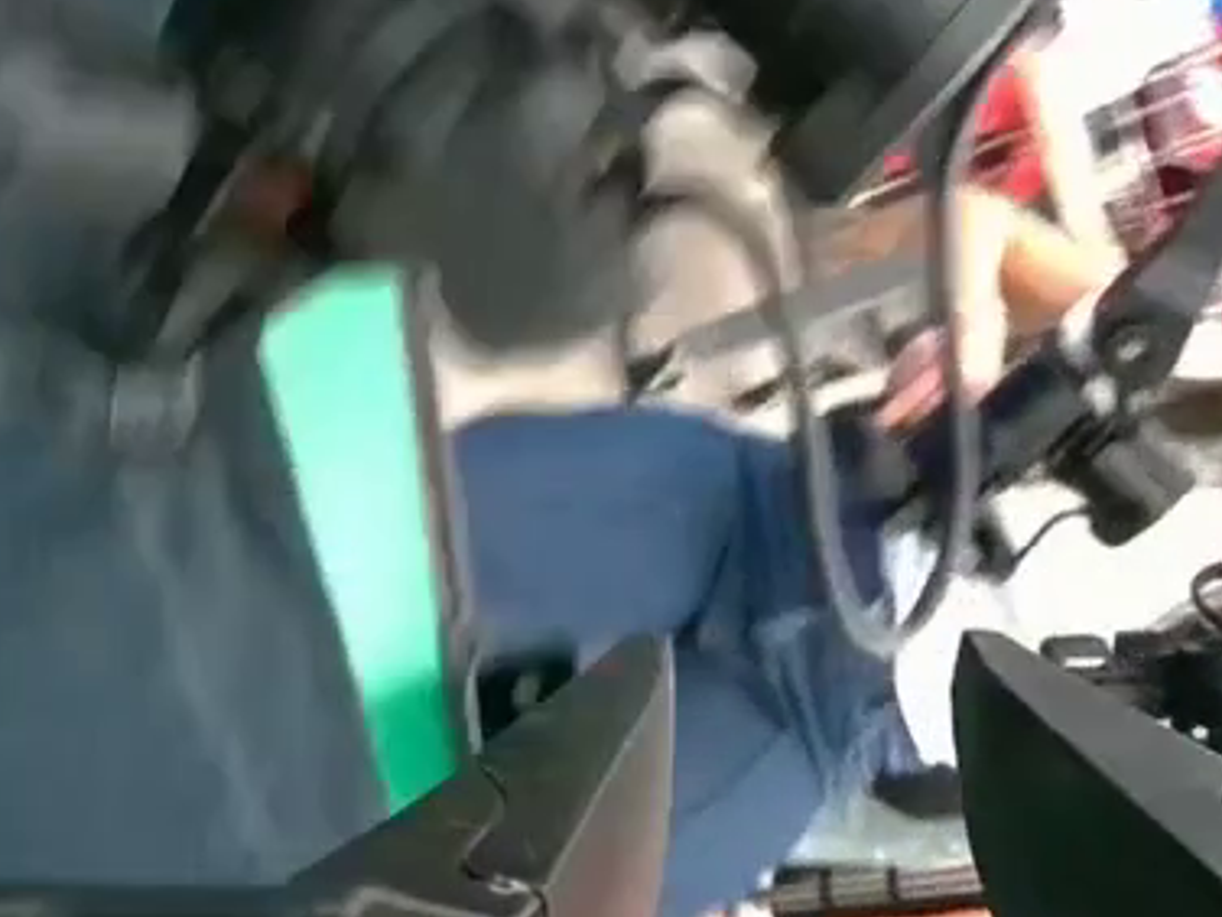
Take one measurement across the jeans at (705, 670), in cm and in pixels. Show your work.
True size ≈ 37.0 cm
Opposite edges: (566, 418), (798, 836)
Size in the image = √((798 - 566)² + (836 - 418)²) = 478 px
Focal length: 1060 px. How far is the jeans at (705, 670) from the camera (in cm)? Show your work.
Depth = focal length × true size / size in the image = 1060 × 37.0 / 478 = 82.1 cm
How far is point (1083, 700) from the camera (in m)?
0.085
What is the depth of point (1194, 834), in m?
0.064
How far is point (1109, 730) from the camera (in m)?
0.080
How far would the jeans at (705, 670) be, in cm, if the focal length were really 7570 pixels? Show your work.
Depth = focal length × true size / size in the image = 7570 × 37.0 / 478 = 586.0 cm
